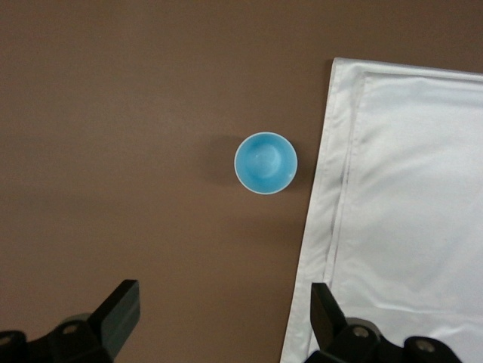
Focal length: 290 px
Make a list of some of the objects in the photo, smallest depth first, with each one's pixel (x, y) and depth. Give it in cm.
- blue bowl: [266, 162], 43.8 cm
- white cloth: [394, 228], 44.5 cm

